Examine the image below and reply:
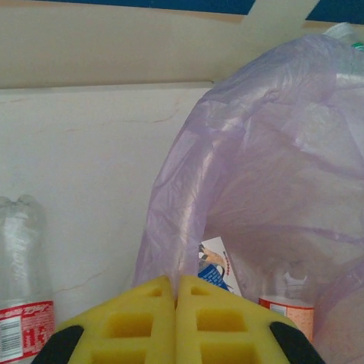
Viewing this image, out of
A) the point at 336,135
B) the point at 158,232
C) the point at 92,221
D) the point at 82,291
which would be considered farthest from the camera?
the point at 92,221

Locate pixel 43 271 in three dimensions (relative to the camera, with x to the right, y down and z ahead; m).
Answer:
(-0.164, 0.105, 0.344)

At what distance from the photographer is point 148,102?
502mm

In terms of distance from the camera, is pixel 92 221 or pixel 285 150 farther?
pixel 92 221

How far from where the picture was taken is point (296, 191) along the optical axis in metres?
0.226

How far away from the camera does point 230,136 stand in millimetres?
115

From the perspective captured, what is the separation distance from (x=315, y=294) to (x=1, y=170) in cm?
38.8

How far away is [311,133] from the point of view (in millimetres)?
188

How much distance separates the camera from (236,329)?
0.071m

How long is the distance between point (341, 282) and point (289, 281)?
1.70 inches

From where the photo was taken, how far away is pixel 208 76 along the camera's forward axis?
58.7 cm

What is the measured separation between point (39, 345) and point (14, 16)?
0.374 m

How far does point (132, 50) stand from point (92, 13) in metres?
0.089

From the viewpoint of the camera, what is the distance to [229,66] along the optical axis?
22.87 inches

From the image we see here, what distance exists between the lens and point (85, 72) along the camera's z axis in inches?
18.67

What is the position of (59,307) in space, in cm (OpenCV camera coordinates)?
(-14.0, 14.4, 33.4)

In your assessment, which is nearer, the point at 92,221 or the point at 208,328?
the point at 208,328
